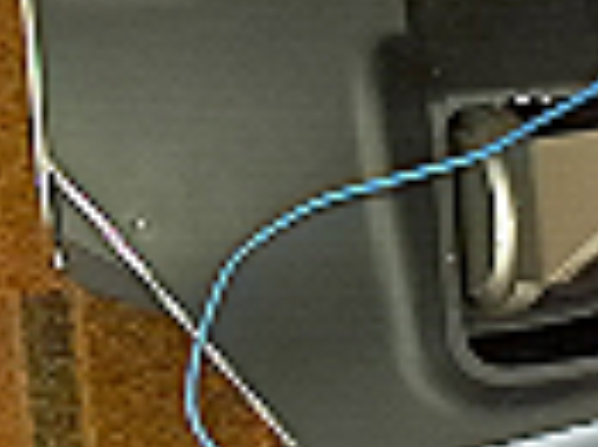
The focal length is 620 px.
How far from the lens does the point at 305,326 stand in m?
0.390

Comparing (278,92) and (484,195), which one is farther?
(278,92)

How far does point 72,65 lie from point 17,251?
1.081ft

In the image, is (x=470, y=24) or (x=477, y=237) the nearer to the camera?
(x=477, y=237)

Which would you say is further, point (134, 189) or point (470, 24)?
point (470, 24)

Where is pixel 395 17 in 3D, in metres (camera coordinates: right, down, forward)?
(0.063, -0.135, 0.398)

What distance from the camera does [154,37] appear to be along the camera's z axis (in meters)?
0.389

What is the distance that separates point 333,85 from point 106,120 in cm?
13.6

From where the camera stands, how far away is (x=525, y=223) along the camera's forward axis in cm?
30.9

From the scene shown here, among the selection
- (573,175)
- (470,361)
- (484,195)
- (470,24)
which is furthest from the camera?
(470,24)

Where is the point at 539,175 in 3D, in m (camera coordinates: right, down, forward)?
(0.119, -0.024, 0.295)

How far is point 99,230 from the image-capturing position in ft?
1.262

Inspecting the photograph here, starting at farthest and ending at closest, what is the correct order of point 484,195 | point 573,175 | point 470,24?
point 470,24, point 484,195, point 573,175

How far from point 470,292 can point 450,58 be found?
0.169 m

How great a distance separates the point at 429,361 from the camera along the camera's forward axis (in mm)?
395

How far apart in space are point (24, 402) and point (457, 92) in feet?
1.729

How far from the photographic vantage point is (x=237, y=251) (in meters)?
0.387

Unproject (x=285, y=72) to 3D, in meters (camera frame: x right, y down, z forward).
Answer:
(-0.008, -0.095, 0.393)

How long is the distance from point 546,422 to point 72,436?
1.590 feet

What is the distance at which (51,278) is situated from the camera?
0.663 meters

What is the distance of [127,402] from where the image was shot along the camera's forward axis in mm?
683

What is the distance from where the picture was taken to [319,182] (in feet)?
1.283
